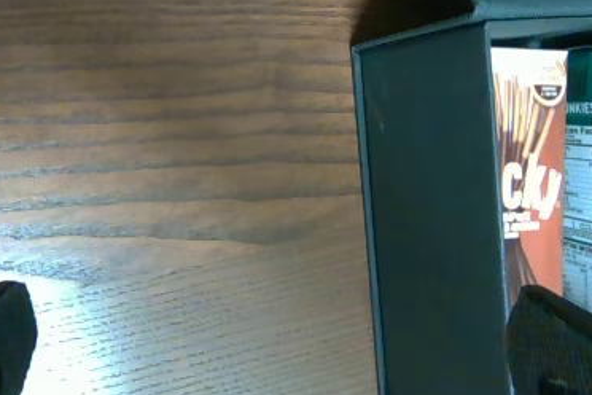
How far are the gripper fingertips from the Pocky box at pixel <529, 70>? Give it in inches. 7.8
